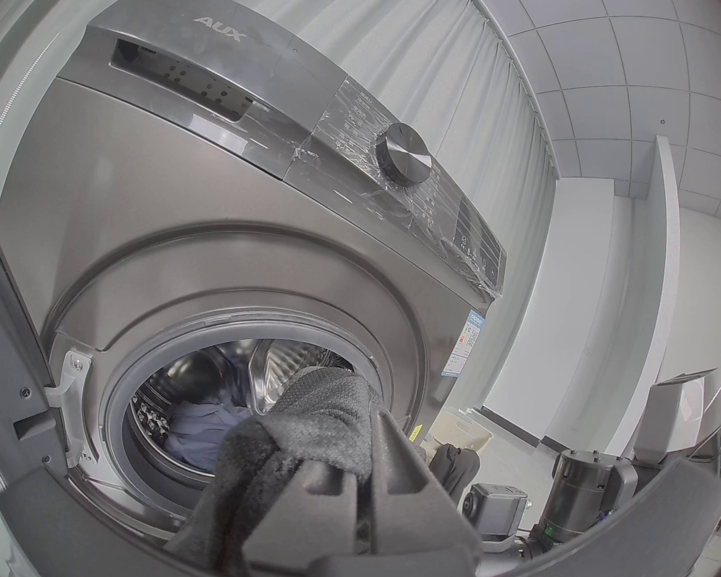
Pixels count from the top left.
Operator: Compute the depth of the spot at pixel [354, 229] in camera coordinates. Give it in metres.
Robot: 0.190 m or so.
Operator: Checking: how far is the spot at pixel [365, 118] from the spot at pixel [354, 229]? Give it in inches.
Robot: Approximately 3.9 in.
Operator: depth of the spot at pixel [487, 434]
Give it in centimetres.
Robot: That's 75.0 cm.
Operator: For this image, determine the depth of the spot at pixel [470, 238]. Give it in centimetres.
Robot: The spot at pixel [470, 238] sits about 27.9 cm away.
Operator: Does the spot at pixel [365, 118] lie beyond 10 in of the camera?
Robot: Nope
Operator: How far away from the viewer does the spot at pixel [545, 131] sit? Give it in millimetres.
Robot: Somewhere near 1685 mm.
